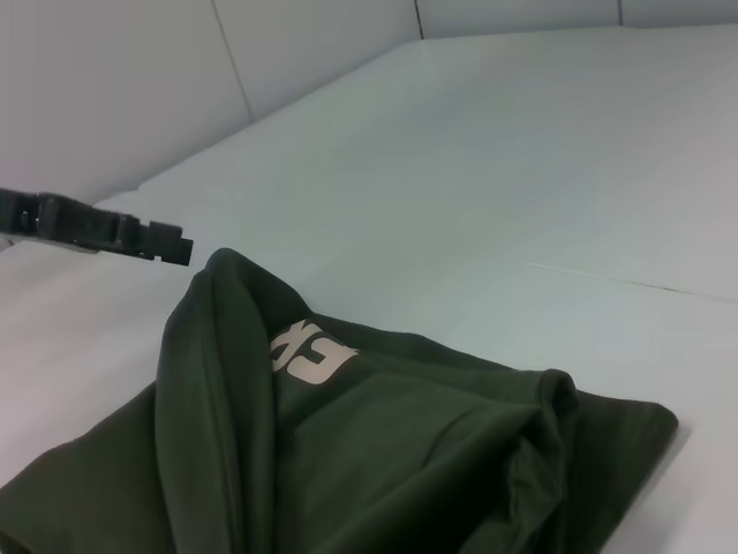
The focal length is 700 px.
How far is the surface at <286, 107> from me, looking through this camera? About 1075 mm.
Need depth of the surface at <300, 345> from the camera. About 423 mm.
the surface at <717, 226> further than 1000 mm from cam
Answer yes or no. No.
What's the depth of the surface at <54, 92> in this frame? About 851 mm.
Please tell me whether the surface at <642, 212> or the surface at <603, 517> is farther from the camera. The surface at <642, 212>.
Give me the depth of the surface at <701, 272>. About 450 mm.
